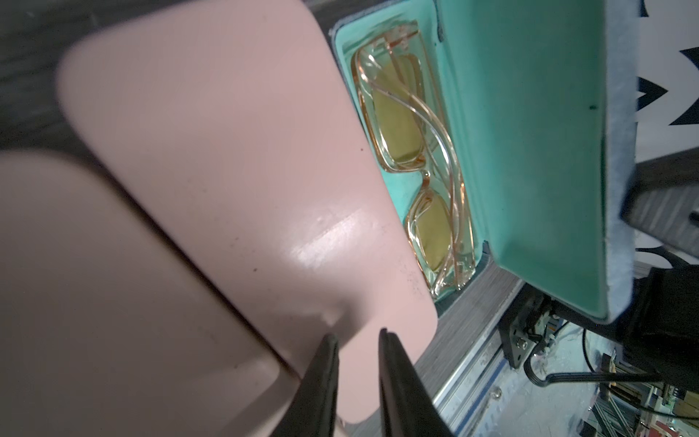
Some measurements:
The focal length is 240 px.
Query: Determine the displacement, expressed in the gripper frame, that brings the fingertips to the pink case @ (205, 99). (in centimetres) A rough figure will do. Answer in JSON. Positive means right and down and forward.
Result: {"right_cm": -4, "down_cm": -8, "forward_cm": 0}
